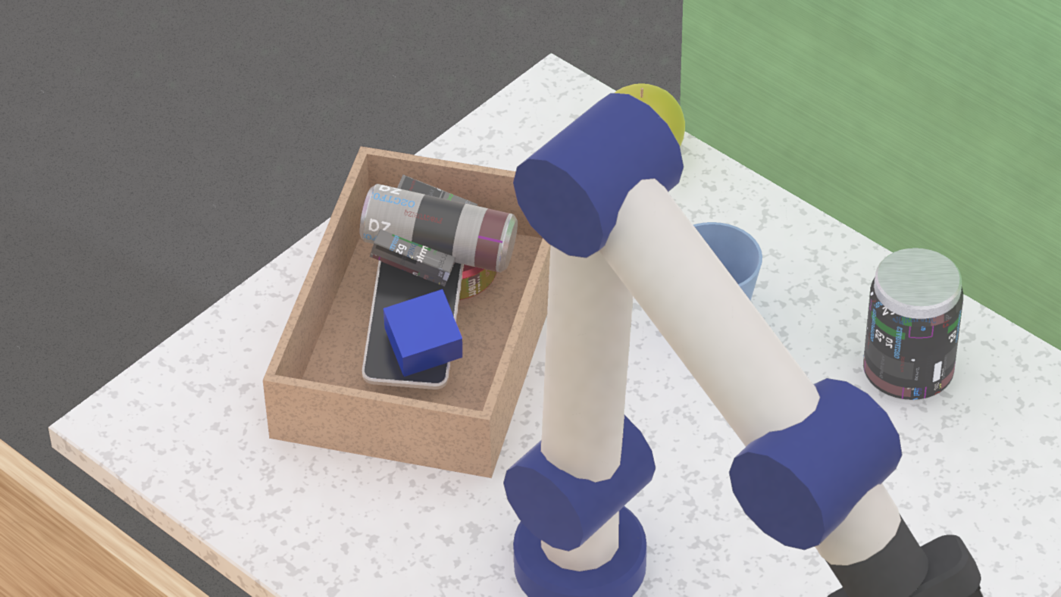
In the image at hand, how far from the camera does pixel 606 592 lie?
245.6 centimetres

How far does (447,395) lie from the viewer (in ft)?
8.684

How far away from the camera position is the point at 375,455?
8.528ft

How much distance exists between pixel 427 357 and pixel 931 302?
43.7cm

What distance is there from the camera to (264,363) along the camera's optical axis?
268.1 cm

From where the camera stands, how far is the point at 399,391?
265.1 centimetres

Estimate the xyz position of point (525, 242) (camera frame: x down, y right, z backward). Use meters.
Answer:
(-0.051, -0.005, -2.778)

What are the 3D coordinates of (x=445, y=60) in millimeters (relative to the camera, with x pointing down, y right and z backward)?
(-346, -123, -4361)

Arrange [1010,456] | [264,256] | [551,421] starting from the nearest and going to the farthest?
[551,421], [1010,456], [264,256]

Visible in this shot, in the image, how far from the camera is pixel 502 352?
2682 mm

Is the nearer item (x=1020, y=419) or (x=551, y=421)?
(x=551, y=421)

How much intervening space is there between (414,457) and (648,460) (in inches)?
10.08

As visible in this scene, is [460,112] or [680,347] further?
[460,112]

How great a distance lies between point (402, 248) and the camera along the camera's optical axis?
2664 millimetres

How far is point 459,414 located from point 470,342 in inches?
6.63

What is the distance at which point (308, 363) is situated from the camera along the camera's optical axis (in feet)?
8.779

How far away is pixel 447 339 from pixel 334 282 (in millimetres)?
164
